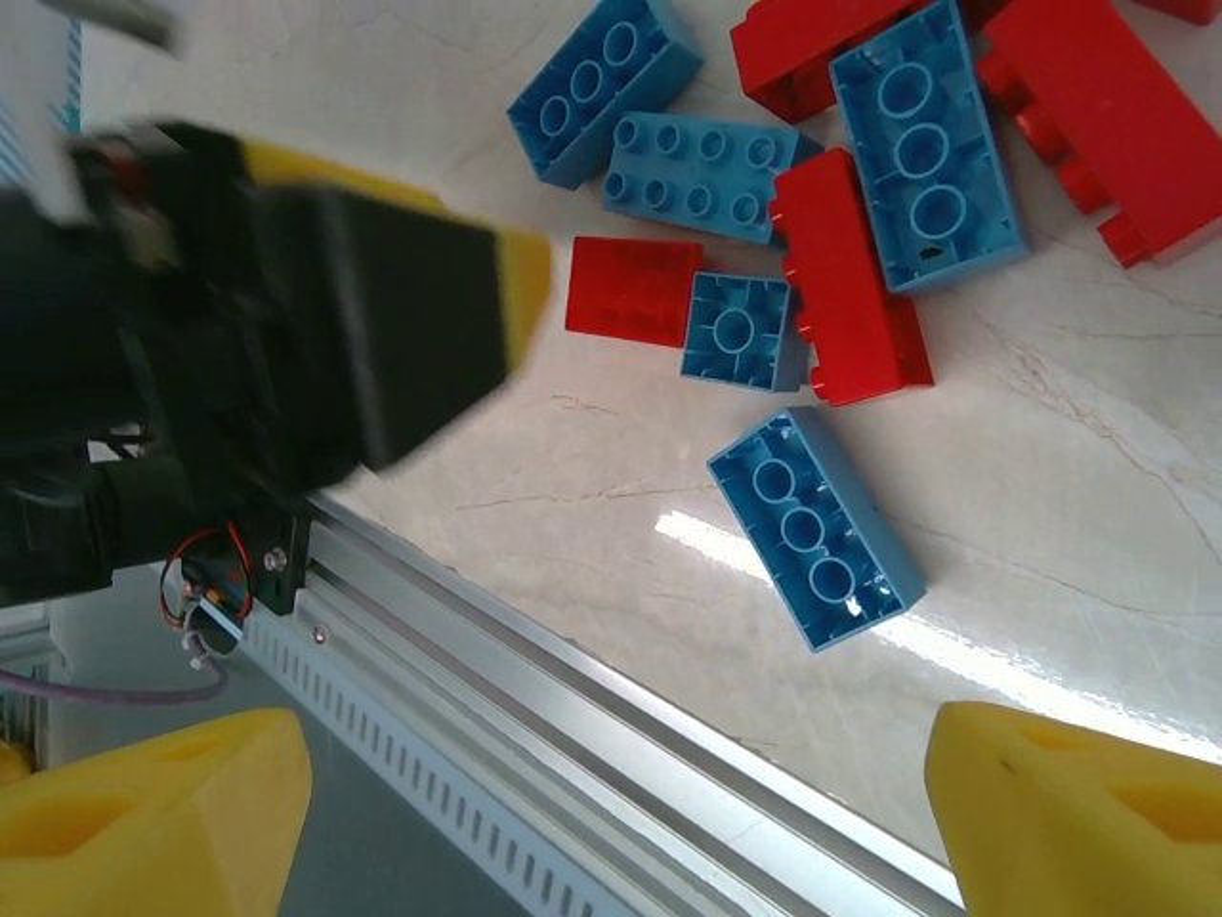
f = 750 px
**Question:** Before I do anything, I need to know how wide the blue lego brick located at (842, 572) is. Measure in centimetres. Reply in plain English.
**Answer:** Side to side, the width of the blue lego brick located at (842, 572) is about 3.5cm.

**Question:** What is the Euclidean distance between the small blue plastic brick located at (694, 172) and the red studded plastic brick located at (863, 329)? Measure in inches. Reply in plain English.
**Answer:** The distance of the small blue plastic brick located at (694, 172) from the red studded plastic brick located at (863, 329) is about 3.0in.

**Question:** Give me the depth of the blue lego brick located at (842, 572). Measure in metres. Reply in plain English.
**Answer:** The blue lego brick located at (842, 572) is at a depth of 0.213m.

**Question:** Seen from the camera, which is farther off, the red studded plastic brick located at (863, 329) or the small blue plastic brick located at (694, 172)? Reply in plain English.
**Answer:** Between the red studded plastic brick located at (863, 329) and the small blue plastic brick located at (694, 172), the object deeper in the scene is the small blue plastic brick.

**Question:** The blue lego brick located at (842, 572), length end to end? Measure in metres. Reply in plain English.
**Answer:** The longest measurement of the blue lego brick located at (842, 572) is around 0.063m.

